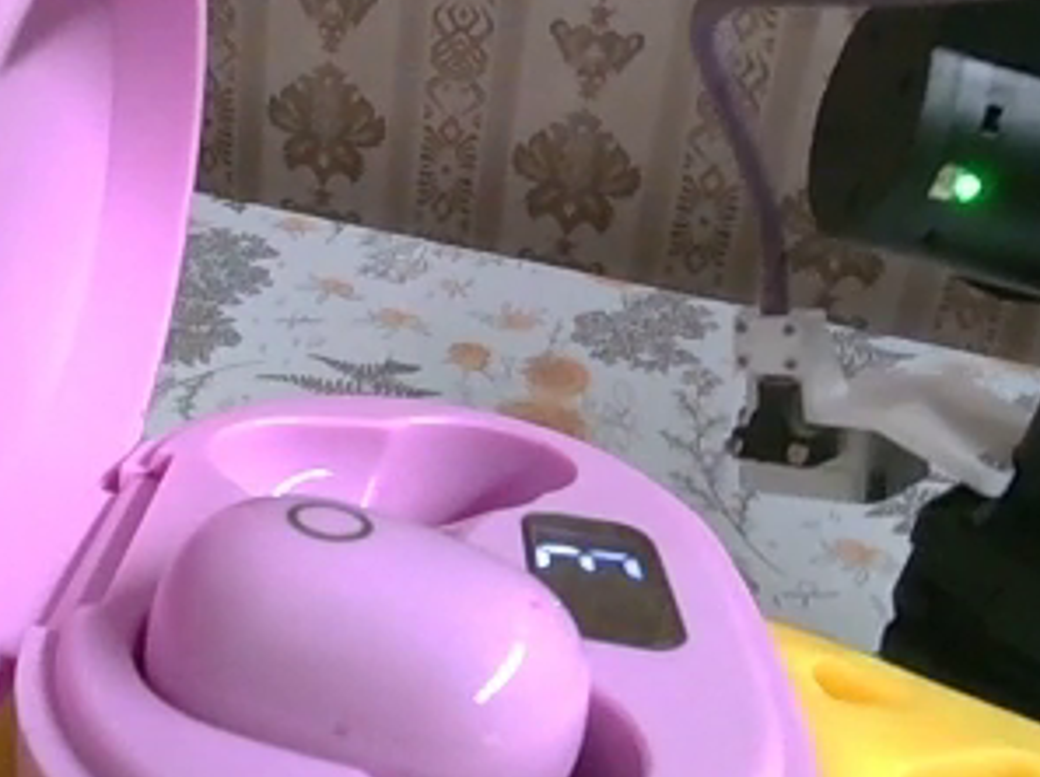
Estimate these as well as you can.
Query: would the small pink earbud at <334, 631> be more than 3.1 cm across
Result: No.
